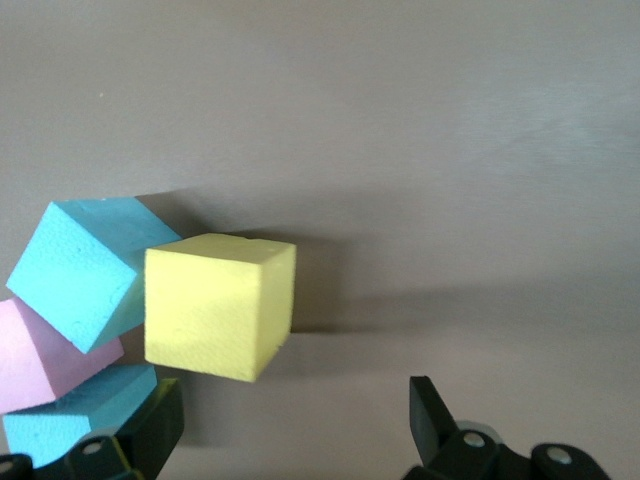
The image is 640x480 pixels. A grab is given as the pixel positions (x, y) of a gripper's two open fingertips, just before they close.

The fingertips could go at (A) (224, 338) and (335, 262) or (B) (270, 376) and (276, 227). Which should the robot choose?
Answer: B

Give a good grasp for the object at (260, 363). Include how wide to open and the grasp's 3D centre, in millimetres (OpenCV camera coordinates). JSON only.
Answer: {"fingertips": [[219, 224], [269, 367]], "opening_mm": 84, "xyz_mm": [-42, 31, 212]}

